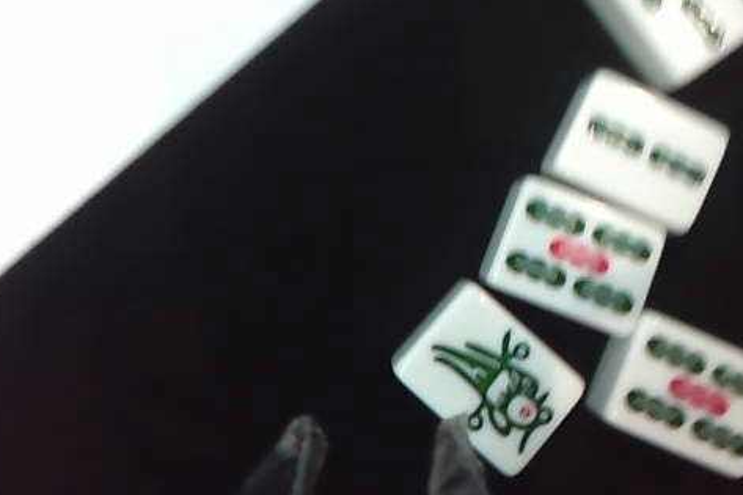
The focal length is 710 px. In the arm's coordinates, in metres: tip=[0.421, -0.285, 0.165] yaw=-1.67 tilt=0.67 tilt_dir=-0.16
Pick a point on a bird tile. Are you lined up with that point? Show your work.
Bird tile: at (489, 377)
Spot straight below the gripper: (388, 364)
Error right in the image ≈ 0.028 m
Error up in the image ≈ -0.001 m
Image right, in the arm's axes = (cos(yaw), sin(yaw)) = (cos(-1.67), sin(-1.67)) = (-0.099, -0.995)
Image up, in the arm's axes = (-sin(yaw), cos(yaw)) = (0.995, -0.099)
Move = error right · image right + error up · image up = 0.028 · (-0.099, -0.995) + (-0.001) · (0.995, -0.099) = (-0.004, -0.028) m
New position = tip + move = (0.421, -0.285) + (-0.004, -0.028) = (0.417, -0.313) m
Distance to move = √((-0.004)² + (-0.028)²) = 0.028 m
Lined up (within 0.02 m)? 0.028 ≥ 0.02, so no
